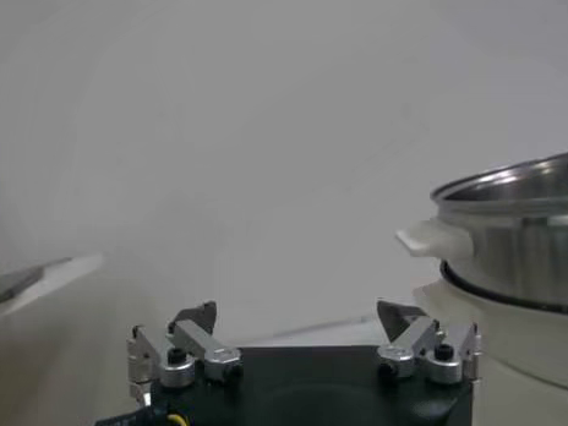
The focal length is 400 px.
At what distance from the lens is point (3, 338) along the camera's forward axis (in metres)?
0.73

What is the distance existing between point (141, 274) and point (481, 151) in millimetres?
604

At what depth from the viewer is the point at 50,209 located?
69.7 cm

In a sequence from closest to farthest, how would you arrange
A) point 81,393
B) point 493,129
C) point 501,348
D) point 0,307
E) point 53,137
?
point 501,348 → point 0,307 → point 493,129 → point 53,137 → point 81,393

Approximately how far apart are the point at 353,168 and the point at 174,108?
312 mm

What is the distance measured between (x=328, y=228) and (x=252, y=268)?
0.480 feet

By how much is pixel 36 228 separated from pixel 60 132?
6.92 inches

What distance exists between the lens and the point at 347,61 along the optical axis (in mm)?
638

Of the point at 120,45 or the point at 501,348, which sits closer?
the point at 501,348

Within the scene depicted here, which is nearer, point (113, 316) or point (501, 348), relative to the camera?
point (501, 348)

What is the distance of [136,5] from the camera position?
25.57 inches

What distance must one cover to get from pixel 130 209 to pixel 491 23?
2.143ft

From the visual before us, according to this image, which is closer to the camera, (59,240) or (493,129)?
(493,129)

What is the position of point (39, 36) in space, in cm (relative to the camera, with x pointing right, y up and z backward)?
(-41.2, 29.8, -66.5)

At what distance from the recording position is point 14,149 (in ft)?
2.26

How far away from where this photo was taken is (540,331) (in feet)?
0.88

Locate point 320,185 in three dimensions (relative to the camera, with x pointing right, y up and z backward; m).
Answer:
(0.059, 0.045, -0.665)

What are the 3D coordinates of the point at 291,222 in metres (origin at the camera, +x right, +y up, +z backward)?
(0.013, -0.015, -0.675)

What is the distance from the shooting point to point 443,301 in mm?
341

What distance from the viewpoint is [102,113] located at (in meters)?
0.67

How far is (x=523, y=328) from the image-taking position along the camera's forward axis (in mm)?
280

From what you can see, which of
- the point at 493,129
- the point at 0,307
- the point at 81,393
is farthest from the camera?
the point at 81,393

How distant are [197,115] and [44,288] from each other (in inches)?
13.65
